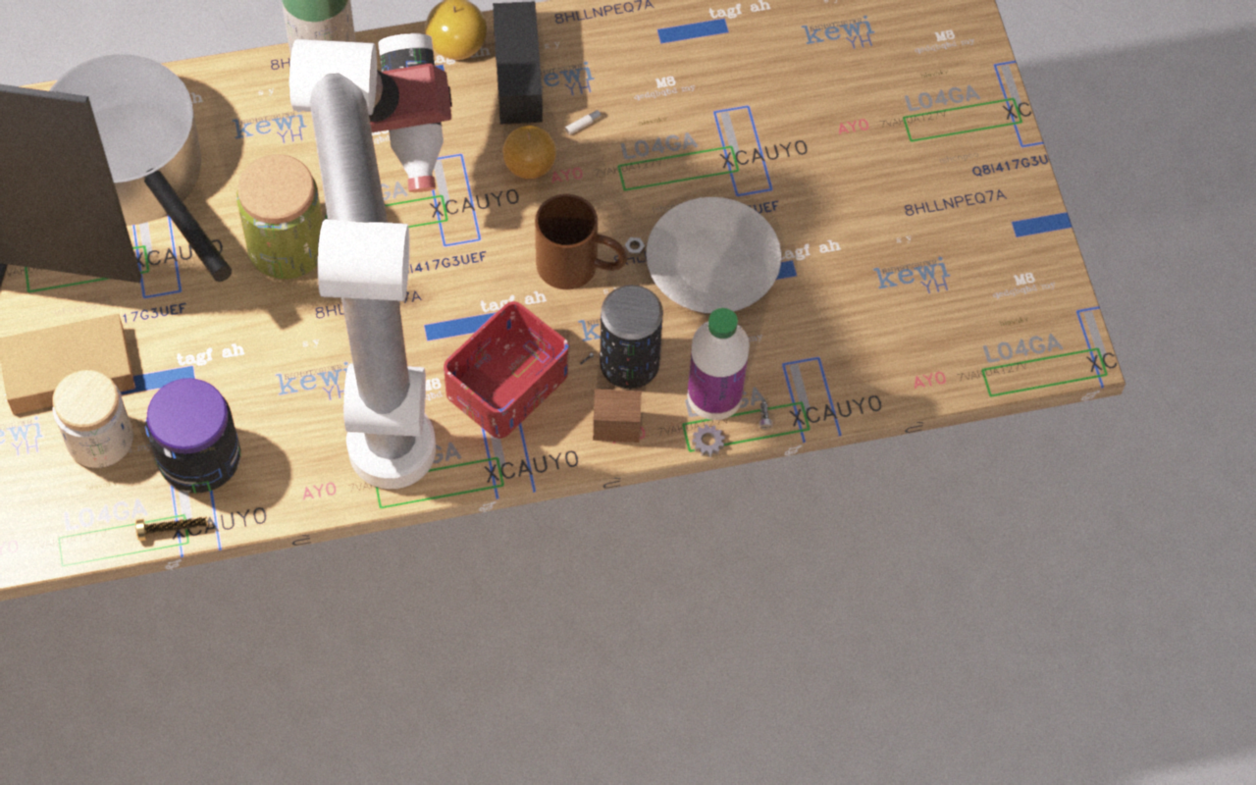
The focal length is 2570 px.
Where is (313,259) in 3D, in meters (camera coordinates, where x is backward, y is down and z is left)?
(-2.847, -0.147, 0.349)

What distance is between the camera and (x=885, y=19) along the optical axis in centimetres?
304.2

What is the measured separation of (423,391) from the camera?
266.3 centimetres

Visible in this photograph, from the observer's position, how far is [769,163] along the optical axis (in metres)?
2.946

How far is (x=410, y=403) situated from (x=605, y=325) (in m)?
0.231

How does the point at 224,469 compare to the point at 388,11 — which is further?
the point at 388,11

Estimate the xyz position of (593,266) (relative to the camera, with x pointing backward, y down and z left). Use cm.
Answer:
(-285.1, -14.0, 3.9)

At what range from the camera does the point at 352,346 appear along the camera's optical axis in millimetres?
2516

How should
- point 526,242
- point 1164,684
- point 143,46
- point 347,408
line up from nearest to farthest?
point 347,408, point 526,242, point 1164,684, point 143,46

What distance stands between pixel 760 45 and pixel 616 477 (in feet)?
1.928

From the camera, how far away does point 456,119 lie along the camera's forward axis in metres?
2.965

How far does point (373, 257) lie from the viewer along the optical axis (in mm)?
2358

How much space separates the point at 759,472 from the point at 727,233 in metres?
0.659

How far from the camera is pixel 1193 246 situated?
3665 millimetres

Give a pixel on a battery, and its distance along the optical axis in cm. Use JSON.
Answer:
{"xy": [583, 122], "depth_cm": 295.5}

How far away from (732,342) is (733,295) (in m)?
0.189

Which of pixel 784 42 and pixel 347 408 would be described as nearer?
pixel 347 408

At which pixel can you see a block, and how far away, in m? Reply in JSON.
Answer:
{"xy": [616, 415], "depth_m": 2.738}

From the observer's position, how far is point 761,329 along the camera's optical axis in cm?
284.6
